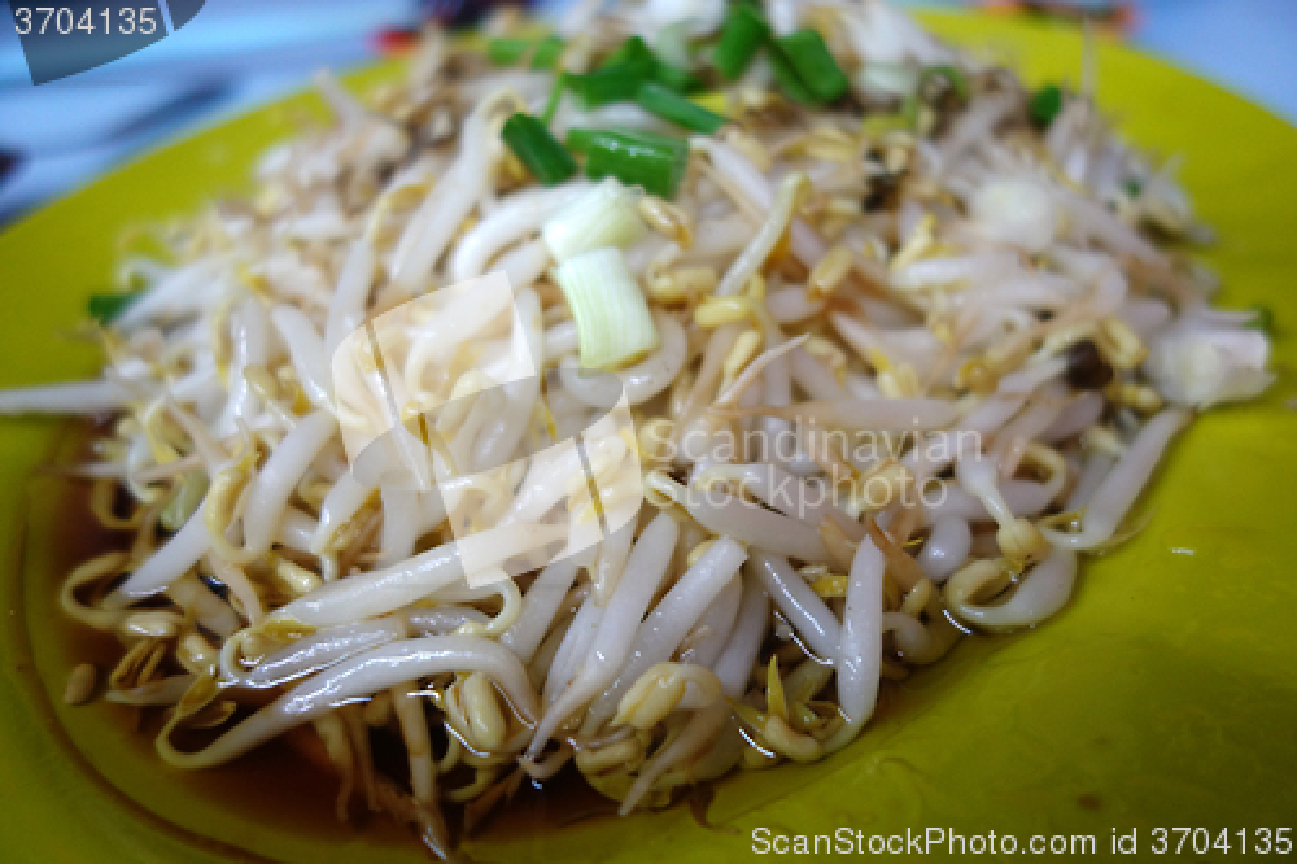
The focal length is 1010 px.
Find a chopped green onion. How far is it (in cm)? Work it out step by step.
Location: (634, 159)
Edges: (569, 144), (683, 169)
Size in pixels = √((683 - 569)² + (169 - 144)²) = 117 px
Real size ≈ 1.8 cm
Depth = focal length · real size / size in pixels = 1010 · 1.8 / 117 = 15.5 cm
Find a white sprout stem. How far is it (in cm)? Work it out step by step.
Location: (361, 686)
Edges: (159, 748), (512, 652)
Size in pixels = √((512 - 159)² + (748 - 652)²) = 366 px
Real size ≈ 4.9 cm
Depth = focal length · real size / size in pixels = 1010 · 4.9 / 366 = 13.5 cm
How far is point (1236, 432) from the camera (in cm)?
15.6
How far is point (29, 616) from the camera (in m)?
0.148
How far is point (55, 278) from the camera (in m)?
0.205
